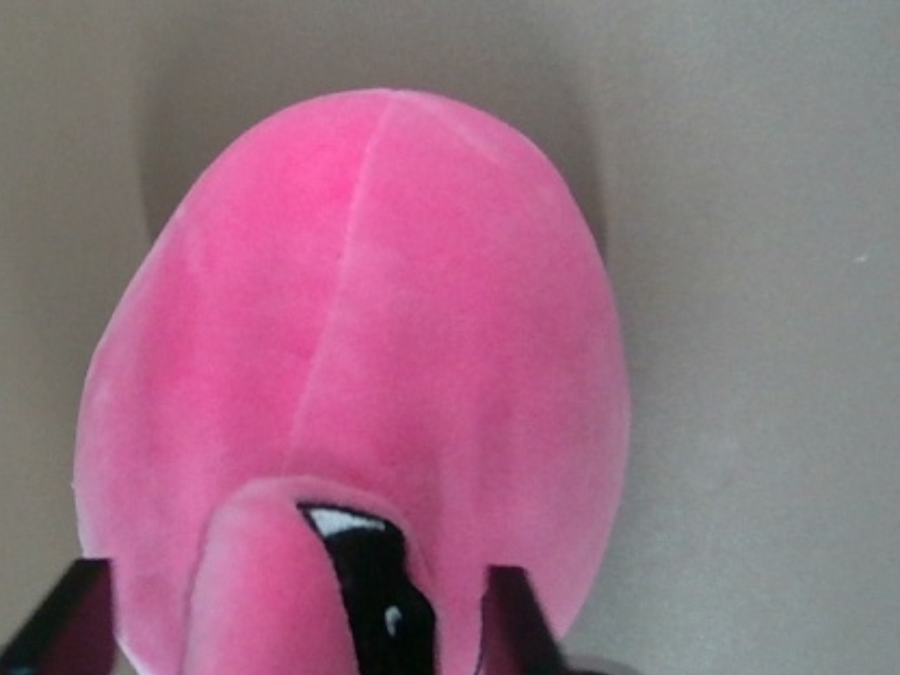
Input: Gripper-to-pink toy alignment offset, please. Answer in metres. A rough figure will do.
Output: 0.01 to the right / 0.05 up
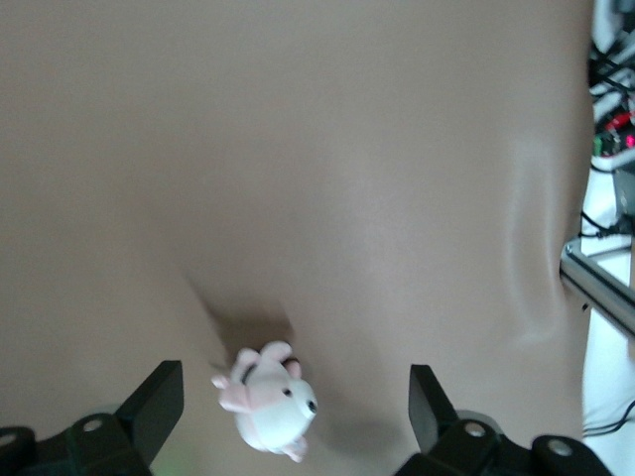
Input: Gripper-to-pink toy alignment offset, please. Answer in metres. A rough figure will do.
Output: 0.05 to the left / 0.18 down
